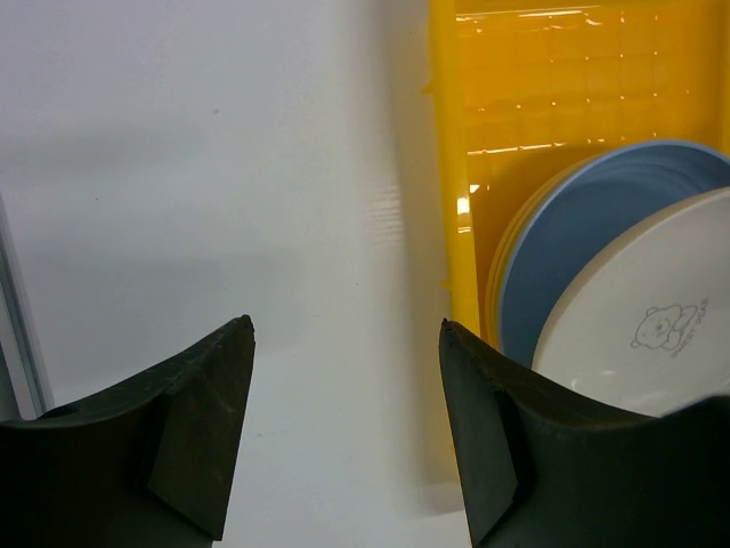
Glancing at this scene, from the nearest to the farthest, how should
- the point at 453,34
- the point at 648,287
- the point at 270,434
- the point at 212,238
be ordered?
the point at 453,34, the point at 648,287, the point at 212,238, the point at 270,434

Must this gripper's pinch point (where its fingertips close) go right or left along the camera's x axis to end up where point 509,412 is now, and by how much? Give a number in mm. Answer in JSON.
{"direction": "right", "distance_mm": 31}

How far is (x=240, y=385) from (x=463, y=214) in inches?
6.32

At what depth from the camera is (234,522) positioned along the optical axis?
32.2 cm

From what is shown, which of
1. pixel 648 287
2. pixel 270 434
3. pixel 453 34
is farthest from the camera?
pixel 270 434

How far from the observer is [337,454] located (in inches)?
12.76

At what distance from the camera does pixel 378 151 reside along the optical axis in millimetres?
291

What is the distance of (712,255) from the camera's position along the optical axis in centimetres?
25.1

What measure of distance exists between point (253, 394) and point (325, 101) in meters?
0.201

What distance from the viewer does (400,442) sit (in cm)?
33.0

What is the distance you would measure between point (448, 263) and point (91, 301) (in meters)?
0.225

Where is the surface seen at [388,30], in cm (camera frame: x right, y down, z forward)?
(1.2, -15.3, 27.9)

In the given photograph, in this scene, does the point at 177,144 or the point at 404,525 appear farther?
the point at 404,525

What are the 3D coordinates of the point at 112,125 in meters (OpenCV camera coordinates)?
(-0.154, -0.090, 0.266)

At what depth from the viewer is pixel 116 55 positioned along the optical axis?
260 mm

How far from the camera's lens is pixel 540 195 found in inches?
10.45

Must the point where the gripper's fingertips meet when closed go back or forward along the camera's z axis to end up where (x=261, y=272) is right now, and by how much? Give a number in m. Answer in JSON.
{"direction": "forward", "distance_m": 0.145}

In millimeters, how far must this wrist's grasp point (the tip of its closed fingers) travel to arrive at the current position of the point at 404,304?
165

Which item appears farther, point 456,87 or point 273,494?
point 273,494

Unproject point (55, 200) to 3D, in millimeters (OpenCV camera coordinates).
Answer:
(-191, -45, 268)

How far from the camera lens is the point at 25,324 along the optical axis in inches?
10.96

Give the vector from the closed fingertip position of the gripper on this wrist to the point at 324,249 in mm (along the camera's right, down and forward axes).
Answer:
(-23, -35, 148)

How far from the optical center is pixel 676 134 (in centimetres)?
31.5

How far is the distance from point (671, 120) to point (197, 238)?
33.6 cm

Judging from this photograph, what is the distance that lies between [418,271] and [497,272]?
0.057 metres

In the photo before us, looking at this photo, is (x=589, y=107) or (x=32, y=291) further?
(x=589, y=107)

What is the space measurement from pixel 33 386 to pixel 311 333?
18.1cm
